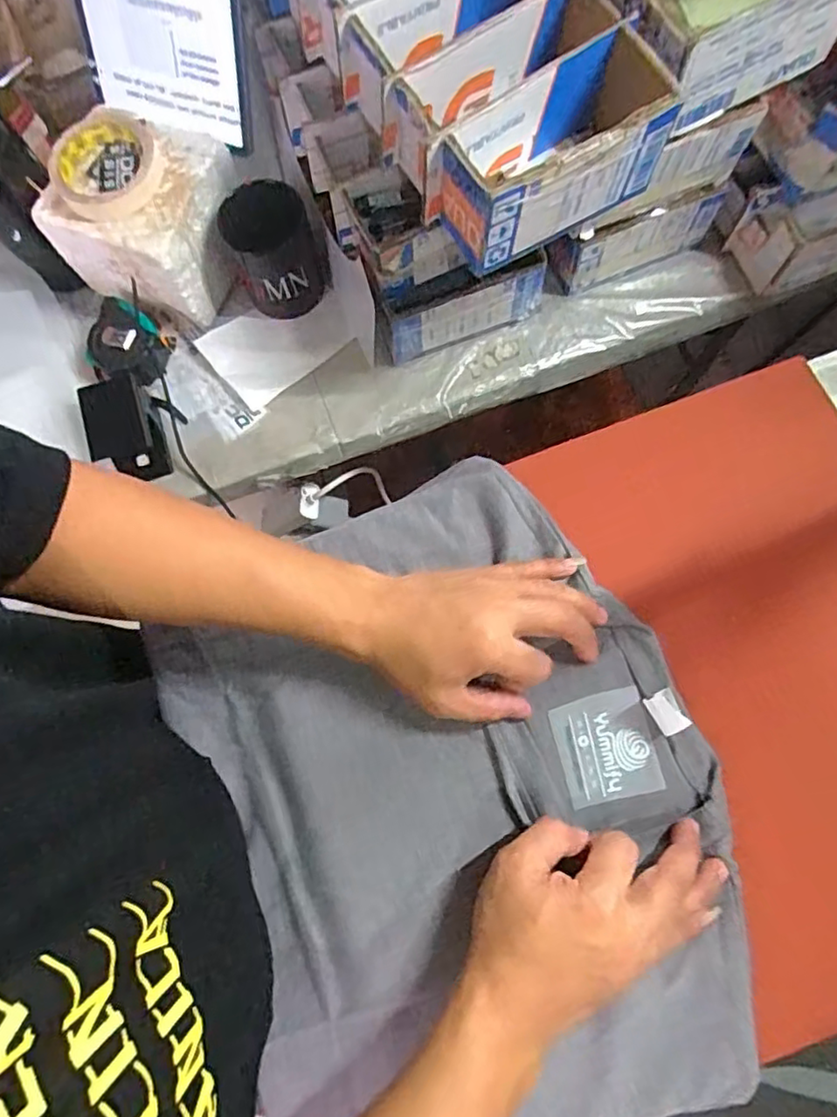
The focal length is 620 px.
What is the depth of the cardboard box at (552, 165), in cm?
43.0
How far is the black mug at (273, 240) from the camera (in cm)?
60.1
